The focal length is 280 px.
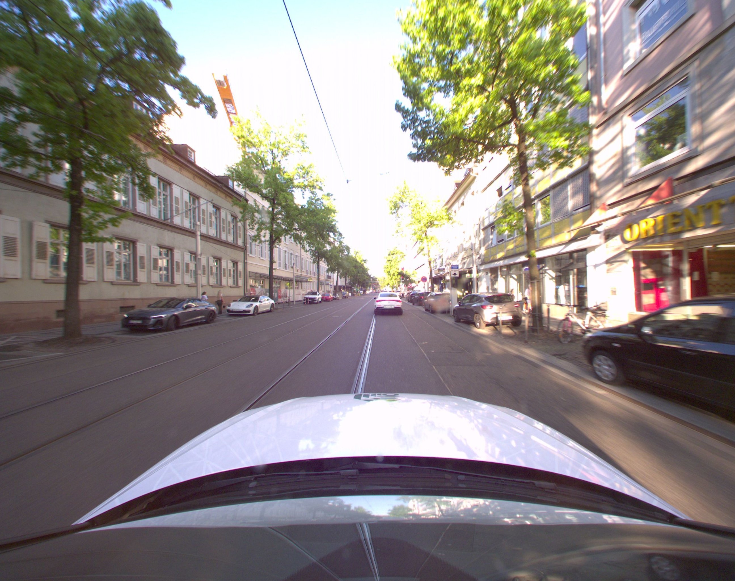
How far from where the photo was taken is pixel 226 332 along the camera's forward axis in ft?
36.6

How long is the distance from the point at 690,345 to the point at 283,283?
4105 centimetres

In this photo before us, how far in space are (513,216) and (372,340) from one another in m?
5.84

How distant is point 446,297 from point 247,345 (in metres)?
13.2

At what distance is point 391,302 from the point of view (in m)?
16.6

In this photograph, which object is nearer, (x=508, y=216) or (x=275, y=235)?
(x=508, y=216)

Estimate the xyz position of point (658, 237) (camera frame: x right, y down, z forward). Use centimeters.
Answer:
(890, -157, 858)

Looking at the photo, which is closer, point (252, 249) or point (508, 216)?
point (508, 216)

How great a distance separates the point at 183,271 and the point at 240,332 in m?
12.6

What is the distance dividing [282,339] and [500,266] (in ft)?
55.2

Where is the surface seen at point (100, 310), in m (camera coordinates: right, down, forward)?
(-13.86, 1.11, 14.01)

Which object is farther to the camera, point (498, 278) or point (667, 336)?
point (498, 278)

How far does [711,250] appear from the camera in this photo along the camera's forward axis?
9750mm

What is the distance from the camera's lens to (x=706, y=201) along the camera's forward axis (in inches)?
287

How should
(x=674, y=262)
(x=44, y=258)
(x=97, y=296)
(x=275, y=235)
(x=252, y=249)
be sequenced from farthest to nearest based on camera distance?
1. (x=252, y=249)
2. (x=275, y=235)
3. (x=97, y=296)
4. (x=44, y=258)
5. (x=674, y=262)

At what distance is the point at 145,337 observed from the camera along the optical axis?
10623 mm

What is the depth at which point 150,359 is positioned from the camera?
6787mm

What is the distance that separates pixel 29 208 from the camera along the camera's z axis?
11.3 metres

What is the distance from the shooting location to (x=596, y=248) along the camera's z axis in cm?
1099

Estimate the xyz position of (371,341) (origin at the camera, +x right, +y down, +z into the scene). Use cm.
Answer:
(-4, 156, 823)

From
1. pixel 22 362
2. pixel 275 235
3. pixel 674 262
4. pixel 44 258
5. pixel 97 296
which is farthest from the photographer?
pixel 275 235

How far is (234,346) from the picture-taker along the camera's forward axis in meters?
8.10

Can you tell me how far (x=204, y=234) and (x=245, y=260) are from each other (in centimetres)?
692
